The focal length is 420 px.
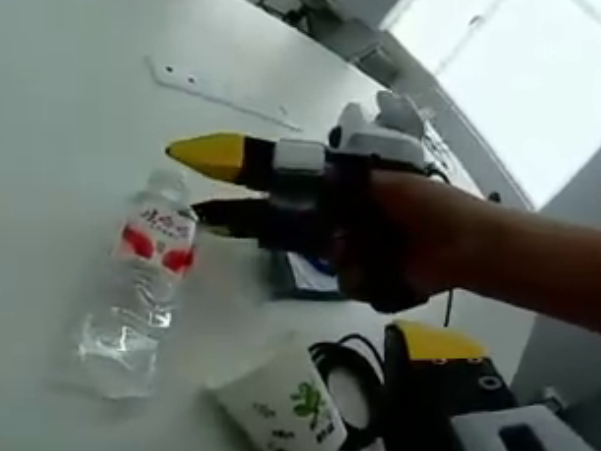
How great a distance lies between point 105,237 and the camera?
26.7 centimetres

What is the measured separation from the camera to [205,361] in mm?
273

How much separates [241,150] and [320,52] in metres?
1.135

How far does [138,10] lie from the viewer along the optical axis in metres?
0.537

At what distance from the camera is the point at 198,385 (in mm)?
257

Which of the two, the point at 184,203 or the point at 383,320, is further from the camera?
the point at 383,320

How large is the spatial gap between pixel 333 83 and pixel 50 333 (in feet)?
3.319

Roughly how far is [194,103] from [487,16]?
8.885 feet

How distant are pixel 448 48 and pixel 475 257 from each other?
280.3cm

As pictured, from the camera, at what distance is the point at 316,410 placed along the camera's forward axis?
0.786ft

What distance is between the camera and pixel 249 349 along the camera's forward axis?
310mm

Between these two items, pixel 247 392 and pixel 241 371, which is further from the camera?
pixel 241 371

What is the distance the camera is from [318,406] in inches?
9.50

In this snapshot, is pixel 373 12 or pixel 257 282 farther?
pixel 373 12

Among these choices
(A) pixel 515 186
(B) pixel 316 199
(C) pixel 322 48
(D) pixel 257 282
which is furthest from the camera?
(A) pixel 515 186

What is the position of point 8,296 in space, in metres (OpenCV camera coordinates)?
(-0.158, 0.048, 0.189)

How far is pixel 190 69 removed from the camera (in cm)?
52.3

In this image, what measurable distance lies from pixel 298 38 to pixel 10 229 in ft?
3.787

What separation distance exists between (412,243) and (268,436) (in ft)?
0.487

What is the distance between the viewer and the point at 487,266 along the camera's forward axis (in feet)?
0.825

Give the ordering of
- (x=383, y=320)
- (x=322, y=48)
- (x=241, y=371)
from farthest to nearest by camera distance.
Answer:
(x=322, y=48), (x=383, y=320), (x=241, y=371)

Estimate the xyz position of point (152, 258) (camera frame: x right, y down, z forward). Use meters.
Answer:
(-0.080, 0.020, 0.219)

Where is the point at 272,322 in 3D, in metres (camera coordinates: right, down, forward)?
(-0.020, 0.082, 0.348)
